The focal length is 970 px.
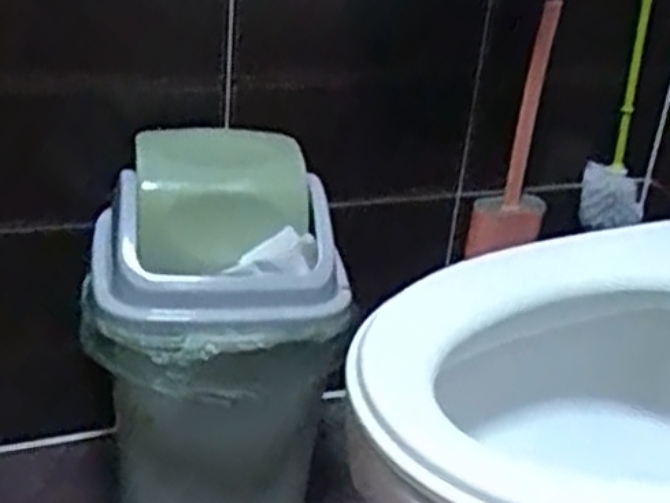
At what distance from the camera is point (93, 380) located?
113.1 cm

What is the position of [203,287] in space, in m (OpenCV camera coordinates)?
(-0.119, 0.032, 0.881)

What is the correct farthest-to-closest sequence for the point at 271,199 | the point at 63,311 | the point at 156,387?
the point at 63,311, the point at 271,199, the point at 156,387

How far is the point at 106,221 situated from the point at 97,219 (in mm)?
18

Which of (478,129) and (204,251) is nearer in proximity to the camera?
(204,251)

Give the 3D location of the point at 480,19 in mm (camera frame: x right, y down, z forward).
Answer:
(169, -268, 1121)

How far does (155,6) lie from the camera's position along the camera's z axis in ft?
3.29

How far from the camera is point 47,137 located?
104.8cm

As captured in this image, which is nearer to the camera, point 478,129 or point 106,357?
point 106,357

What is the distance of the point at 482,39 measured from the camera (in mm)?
1159

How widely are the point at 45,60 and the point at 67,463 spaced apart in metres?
0.46

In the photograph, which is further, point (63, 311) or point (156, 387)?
point (63, 311)

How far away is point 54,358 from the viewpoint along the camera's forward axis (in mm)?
1130

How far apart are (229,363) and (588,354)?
317 mm

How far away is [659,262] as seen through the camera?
0.78 metres

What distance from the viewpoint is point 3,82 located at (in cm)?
104.7

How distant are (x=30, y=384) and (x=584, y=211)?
0.76m

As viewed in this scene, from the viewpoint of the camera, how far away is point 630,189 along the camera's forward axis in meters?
1.27

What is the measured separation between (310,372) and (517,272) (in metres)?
0.23

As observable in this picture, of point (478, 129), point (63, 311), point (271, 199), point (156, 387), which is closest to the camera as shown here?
point (156, 387)

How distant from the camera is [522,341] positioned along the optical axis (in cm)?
80.7

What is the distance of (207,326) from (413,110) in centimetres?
41.1

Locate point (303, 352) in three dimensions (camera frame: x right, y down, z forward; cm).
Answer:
(-2.9, 9.2, 88.0)
